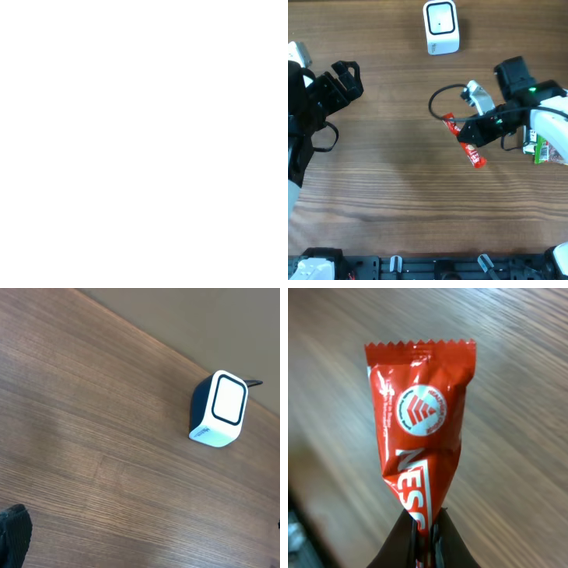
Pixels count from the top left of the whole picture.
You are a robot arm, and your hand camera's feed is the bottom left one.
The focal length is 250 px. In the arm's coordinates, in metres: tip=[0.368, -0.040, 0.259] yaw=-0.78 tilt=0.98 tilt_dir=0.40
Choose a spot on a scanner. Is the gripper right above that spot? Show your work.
Scanner: at (222, 408)
Where the gripper would land: (45, 532)
Gap right in the picture ~ 0.251 m
Gap up in the picture ~ 0.211 m
Picture right, in the arm's axes = (cos(yaw), sin(yaw)) = (cos(-0.78), sin(-0.78)) = (0.711, -0.703)
Picture up, in the arm's axes = (-sin(yaw), cos(yaw)) = (0.703, 0.711)
Move = gap right * picture right + gap up * picture up = 0.251 * (0.711, -0.703) + 0.211 * (0.703, 0.711) = (0.327, -0.026) m
Target = tip + move = (0.368, -0.040) + (0.327, -0.026) = (0.695, -0.066) m
Distance to move = sqrt(0.327**2 + (-0.026)**2) = 0.328 m
Lined up (within 0.02 m)? 0.328 >= 0.02, so no
